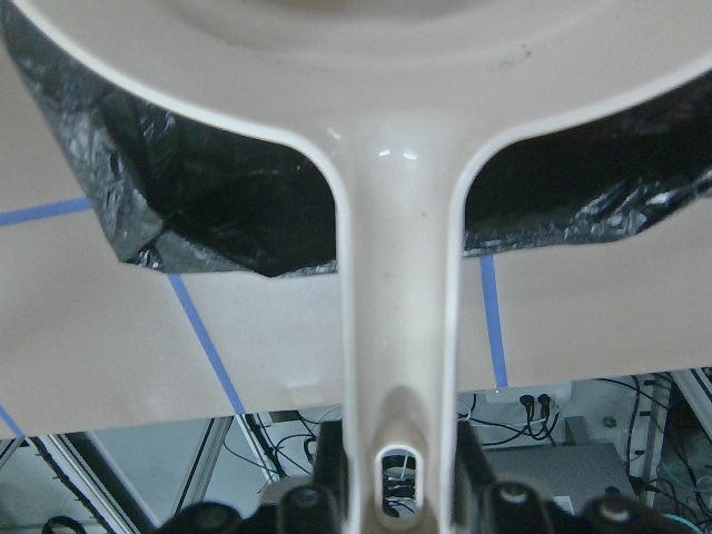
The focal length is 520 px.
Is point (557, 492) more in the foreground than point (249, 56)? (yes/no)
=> no
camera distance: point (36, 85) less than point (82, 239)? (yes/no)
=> yes
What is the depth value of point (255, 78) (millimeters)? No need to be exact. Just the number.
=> 147
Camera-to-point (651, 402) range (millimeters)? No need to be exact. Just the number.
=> 1282
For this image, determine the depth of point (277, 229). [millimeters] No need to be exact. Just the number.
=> 264
